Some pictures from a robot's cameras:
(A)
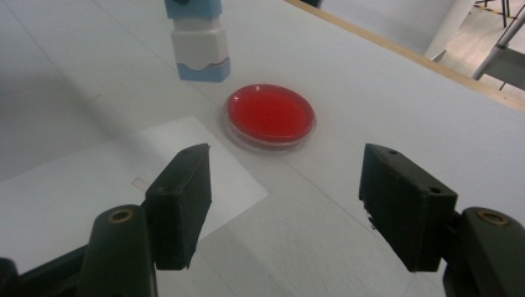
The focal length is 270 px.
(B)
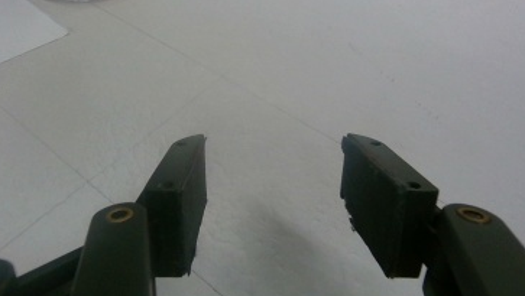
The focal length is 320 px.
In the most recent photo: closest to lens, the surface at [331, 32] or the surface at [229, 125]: surface at [229, 125]
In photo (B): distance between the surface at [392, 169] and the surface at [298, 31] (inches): 6.7
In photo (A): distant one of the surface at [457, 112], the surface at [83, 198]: surface at [457, 112]
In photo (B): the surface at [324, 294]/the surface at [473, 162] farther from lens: surface at [473, 162]
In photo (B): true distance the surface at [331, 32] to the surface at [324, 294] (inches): 7.0
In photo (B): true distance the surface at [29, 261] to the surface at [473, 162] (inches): 8.1
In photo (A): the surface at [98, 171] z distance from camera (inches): 7.0
